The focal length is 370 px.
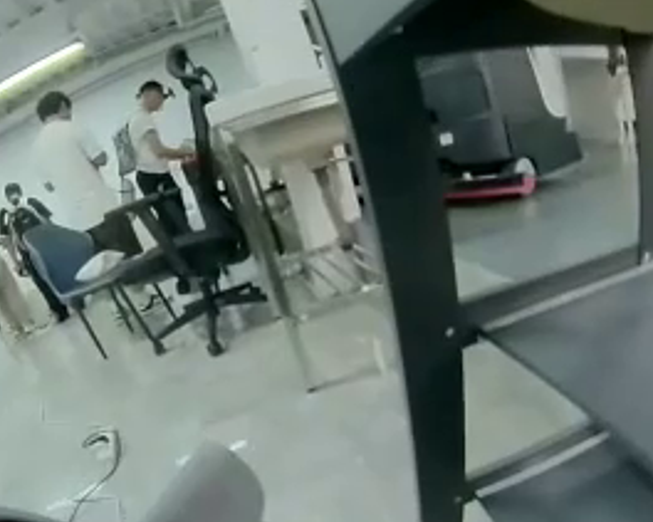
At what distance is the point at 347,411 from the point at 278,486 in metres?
0.278

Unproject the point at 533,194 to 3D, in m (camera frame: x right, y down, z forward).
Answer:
(0.737, -0.262, 1.334)

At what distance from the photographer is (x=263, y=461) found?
794mm

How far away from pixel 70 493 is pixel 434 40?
1.286 m

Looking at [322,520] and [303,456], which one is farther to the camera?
[303,456]

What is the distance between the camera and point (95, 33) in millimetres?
3333

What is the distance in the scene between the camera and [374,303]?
1527 millimetres

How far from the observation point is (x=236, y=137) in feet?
2.878

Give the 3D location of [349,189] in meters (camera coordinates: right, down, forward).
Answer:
(0.101, -0.305, 1.642)

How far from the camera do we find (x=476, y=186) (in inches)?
52.12

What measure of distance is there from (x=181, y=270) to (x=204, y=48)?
11.792 ft

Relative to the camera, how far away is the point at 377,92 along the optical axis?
0.292 metres

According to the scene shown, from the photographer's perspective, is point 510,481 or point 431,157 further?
point 510,481

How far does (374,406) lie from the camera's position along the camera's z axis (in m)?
0.907

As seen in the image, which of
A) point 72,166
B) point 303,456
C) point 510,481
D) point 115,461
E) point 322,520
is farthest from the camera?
point 72,166

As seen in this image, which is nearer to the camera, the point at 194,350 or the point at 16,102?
the point at 194,350

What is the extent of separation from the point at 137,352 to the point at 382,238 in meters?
1.817

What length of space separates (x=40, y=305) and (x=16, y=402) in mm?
2170

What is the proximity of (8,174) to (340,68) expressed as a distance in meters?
4.864

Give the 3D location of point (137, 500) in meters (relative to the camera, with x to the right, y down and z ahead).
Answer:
(-0.477, 0.599, 0.732)

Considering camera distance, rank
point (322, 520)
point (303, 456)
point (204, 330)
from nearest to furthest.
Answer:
point (322, 520) < point (303, 456) < point (204, 330)

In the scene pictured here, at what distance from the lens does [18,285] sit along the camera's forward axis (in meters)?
3.153

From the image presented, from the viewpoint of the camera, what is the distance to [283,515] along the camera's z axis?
62.4 centimetres
